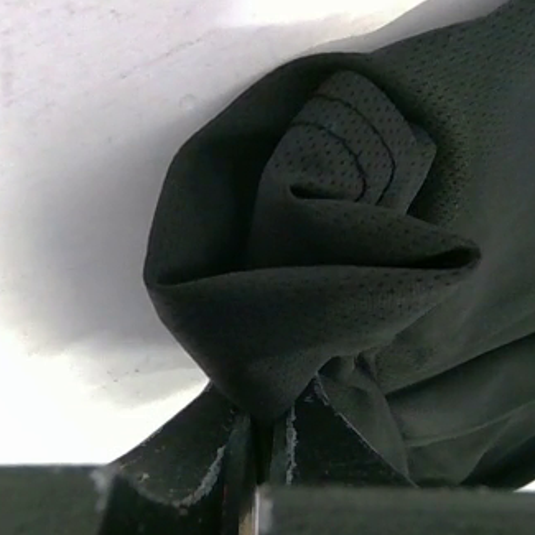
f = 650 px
### Is the arm lined up on the black cloth seen at <493, 226>, give or take 3 cm?
nope

### Project the fingertip-to-black cloth seen at <493, 226> vector onto the approach axis: how long is it, in centimeters?
1.8

